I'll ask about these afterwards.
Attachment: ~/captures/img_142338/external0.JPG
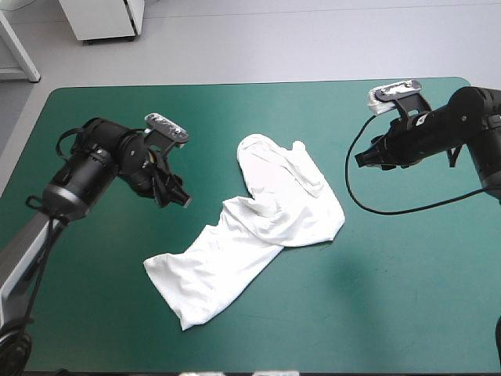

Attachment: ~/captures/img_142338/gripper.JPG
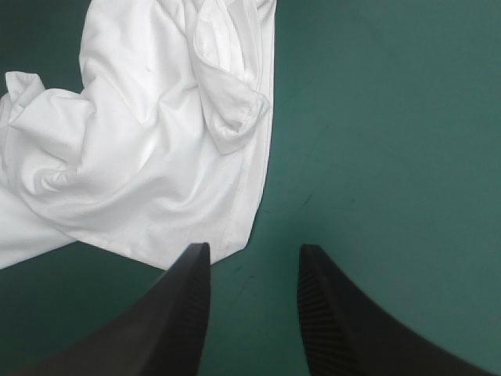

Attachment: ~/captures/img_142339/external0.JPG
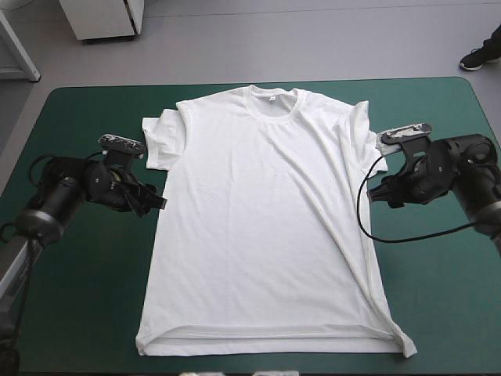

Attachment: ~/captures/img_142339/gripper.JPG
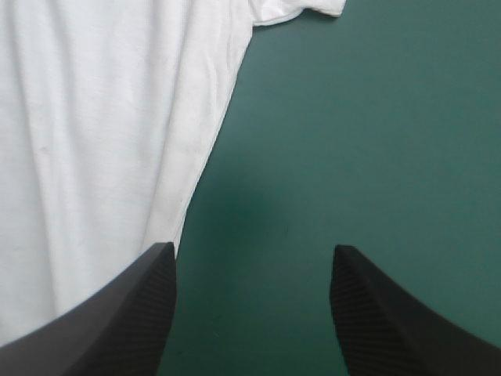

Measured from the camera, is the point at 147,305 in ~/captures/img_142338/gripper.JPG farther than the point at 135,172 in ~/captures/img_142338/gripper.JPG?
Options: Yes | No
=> No
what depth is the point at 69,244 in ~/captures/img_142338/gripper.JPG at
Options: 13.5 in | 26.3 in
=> 13.5 in
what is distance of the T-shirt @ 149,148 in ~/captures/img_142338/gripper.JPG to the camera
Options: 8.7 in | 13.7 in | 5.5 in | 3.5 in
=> 13.7 in
